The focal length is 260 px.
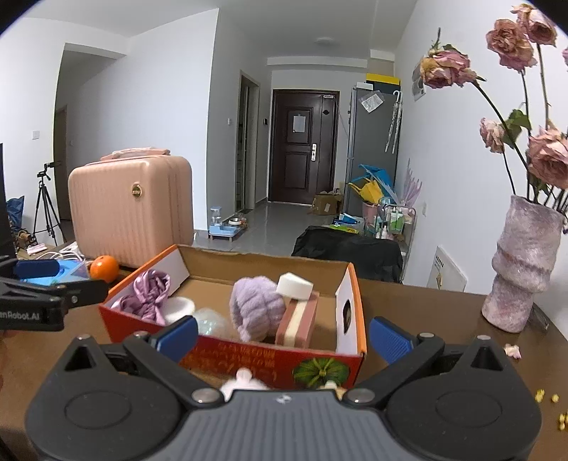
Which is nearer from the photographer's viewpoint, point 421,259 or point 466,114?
point 466,114

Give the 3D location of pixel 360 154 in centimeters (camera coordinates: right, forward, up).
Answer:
(82.5, 266.7, 111.4)

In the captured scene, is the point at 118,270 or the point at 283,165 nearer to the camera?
the point at 118,270

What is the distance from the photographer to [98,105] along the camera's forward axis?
2.545 metres

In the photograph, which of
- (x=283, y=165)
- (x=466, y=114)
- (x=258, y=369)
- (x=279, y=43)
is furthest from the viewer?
(x=283, y=165)

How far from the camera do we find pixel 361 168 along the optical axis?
265.0cm

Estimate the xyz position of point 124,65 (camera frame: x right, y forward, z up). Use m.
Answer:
(-2.097, 2.274, 2.496)

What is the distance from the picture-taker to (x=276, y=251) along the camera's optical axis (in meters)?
2.768

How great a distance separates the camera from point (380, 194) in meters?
2.386

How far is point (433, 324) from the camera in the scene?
1.289 feet

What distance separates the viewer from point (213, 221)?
9.774 feet

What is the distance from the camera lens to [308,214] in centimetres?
424.2

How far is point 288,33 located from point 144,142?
94.83 inches

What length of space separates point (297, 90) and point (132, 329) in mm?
4866

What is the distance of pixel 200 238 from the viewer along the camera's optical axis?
117.30 inches

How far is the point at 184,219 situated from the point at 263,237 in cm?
261.8

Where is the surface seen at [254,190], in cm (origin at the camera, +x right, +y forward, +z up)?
(-48.4, 406.8, 102.6)

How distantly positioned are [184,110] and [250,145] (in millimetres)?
1510

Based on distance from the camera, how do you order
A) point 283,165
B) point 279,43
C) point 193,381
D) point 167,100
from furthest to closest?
point 283,165, point 279,43, point 167,100, point 193,381

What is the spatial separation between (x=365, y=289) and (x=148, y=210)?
443 millimetres

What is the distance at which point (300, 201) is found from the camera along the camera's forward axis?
4837 mm

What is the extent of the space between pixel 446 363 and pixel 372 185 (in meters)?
2.595

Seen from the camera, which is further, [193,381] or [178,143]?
[178,143]
